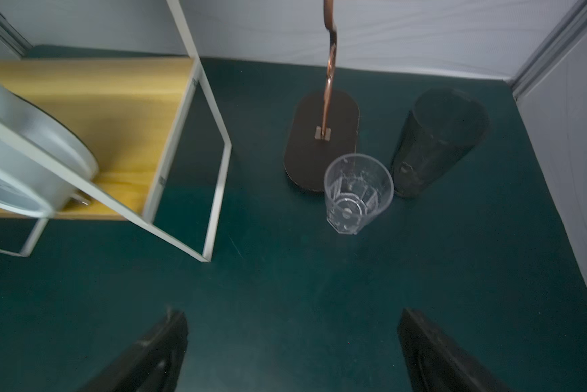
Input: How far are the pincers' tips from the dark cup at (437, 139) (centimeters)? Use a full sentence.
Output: The dark cup at (437, 139) is located 25.5 cm from the end effector's fingertips.
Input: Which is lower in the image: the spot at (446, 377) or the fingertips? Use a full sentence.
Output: In the image, the spot at (446, 377) appears lower than the fingertips.
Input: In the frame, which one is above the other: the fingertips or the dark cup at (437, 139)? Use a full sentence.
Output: The dark cup at (437, 139) appears above the fingertips in the frame.
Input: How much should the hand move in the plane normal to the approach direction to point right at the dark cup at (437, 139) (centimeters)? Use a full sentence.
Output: In the gripper's own frame, pointing the fingers straight at the dark cup at (437, 139) calls for a shift of 16.4 cm right and 3.0 cm up.
